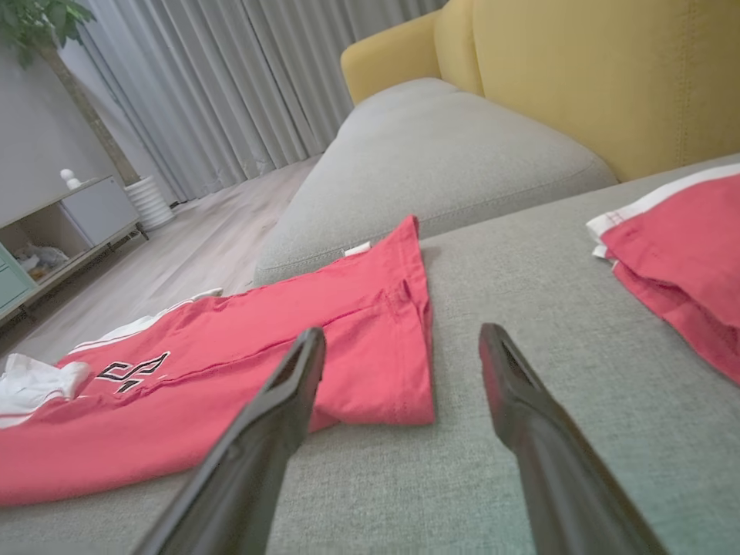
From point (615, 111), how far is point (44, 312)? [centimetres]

281.3 cm or so.

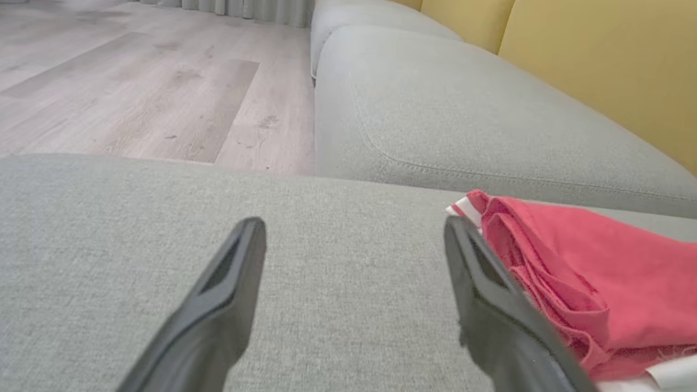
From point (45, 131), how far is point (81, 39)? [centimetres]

116.0 cm or so.

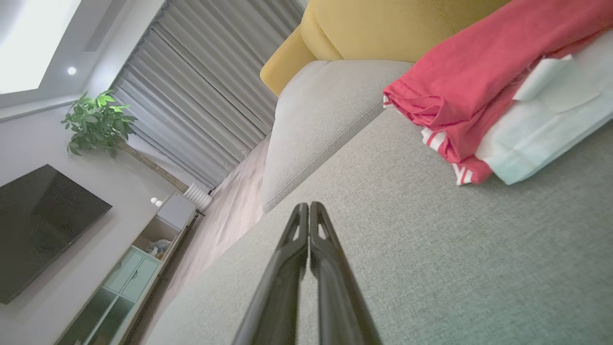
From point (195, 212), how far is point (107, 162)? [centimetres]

122.9 cm or so.

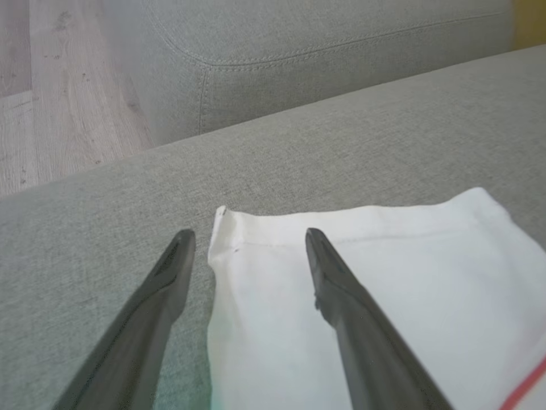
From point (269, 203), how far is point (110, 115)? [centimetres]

72.0 cm or so.

